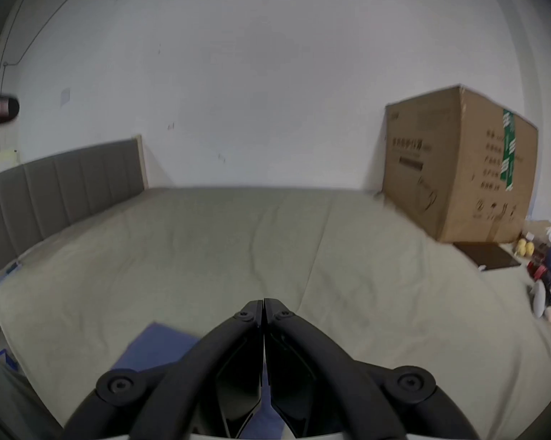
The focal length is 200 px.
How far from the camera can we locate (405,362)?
0.21 meters

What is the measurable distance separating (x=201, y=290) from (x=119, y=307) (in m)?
0.18

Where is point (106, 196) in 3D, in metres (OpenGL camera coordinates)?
(-0.916, 0.121, -0.850)

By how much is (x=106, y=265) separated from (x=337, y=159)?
1.10 meters

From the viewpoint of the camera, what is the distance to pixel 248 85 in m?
0.93

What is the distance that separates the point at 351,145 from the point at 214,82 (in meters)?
0.83

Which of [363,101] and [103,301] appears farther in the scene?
[363,101]

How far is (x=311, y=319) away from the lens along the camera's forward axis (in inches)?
12.11

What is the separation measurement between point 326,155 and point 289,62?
0.55 metres

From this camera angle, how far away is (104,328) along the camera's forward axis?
0.24 m

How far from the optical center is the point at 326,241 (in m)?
0.55

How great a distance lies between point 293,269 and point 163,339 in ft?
0.96

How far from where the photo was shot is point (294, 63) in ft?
2.81

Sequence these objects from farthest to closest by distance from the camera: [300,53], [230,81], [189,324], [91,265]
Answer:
[230,81] > [300,53] > [91,265] > [189,324]

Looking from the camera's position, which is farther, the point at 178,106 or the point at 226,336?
the point at 178,106

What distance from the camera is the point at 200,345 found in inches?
2.46

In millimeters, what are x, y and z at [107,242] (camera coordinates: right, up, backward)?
(-550, -78, -516)

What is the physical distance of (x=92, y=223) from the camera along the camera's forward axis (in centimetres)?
65.1

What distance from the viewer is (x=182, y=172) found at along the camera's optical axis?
45.99 inches

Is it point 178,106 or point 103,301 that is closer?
point 103,301

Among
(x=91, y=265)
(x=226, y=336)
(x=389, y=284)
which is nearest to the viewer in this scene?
(x=226, y=336)

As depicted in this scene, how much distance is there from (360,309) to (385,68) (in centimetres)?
117.0

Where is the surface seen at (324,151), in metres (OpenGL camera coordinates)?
(0.263, 0.364, -1.030)
